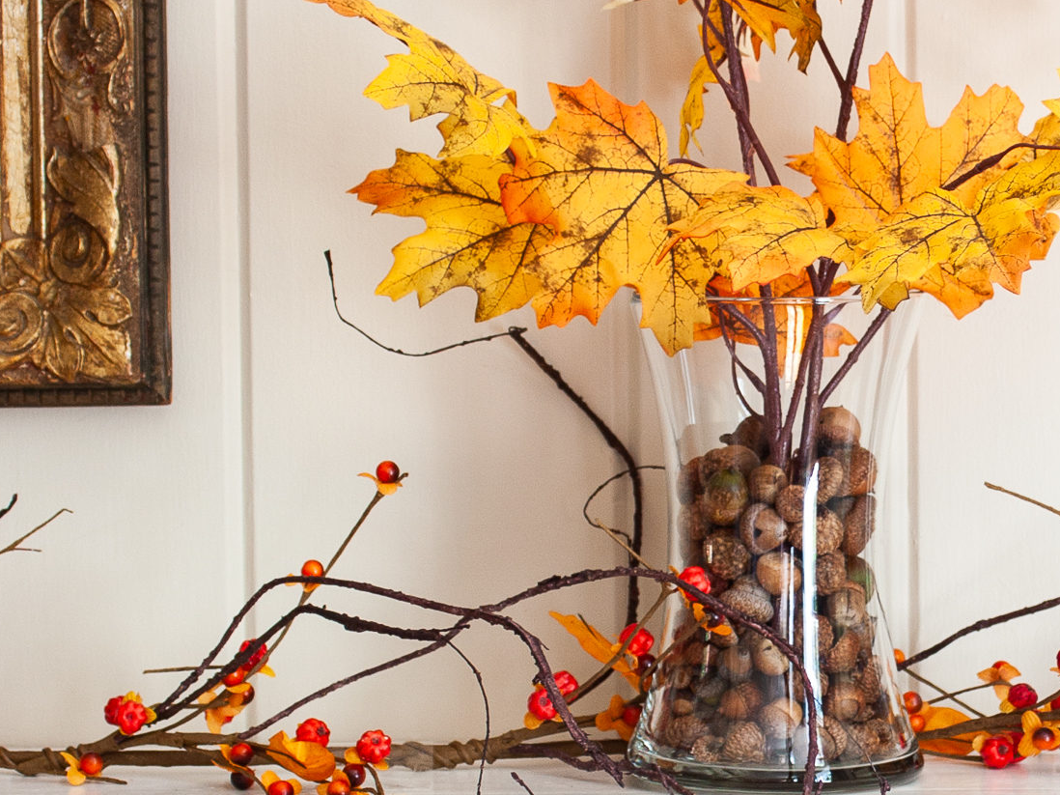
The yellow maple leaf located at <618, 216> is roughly 5.0 inches across.
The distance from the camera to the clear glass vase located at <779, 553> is 36.5 inches.
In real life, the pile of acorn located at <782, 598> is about 6.7 inches long.
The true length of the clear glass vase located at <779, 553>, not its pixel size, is 9.0 inches.
